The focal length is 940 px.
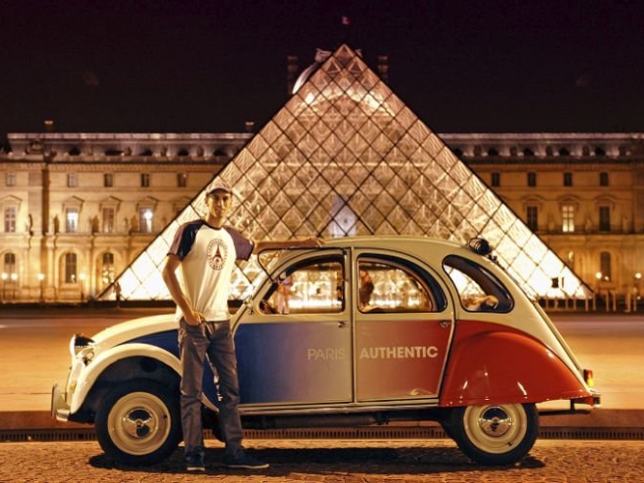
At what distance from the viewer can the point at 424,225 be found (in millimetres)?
25415

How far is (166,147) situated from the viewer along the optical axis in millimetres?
60343

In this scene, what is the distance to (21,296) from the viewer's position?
5382 cm

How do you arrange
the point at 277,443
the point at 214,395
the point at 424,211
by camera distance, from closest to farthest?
the point at 214,395, the point at 277,443, the point at 424,211

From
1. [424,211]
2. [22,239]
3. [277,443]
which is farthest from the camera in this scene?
[22,239]

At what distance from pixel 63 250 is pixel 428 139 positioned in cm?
3530

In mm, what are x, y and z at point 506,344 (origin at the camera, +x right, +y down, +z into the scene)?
(970, 541, 4931)

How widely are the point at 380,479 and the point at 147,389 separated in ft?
4.30

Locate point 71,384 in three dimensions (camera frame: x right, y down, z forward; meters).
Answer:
(-1.36, 0.78, 5.14)

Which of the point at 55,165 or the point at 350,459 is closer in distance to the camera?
the point at 350,459

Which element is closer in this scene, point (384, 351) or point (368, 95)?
point (384, 351)

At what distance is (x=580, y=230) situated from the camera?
2224 inches

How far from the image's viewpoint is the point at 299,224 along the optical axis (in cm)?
2576

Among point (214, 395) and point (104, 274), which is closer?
point (214, 395)

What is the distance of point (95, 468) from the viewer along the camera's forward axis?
15.8 ft

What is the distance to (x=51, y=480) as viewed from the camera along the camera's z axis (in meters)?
4.48

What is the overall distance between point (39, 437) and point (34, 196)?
51684mm

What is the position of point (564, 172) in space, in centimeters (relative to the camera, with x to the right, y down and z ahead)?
(1471, -419, 5685)

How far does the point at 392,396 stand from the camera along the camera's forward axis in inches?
193

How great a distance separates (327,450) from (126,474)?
4.11 ft

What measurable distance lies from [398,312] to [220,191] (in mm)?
1134

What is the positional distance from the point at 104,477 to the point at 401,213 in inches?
816

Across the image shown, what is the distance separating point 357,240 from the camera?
5.12m
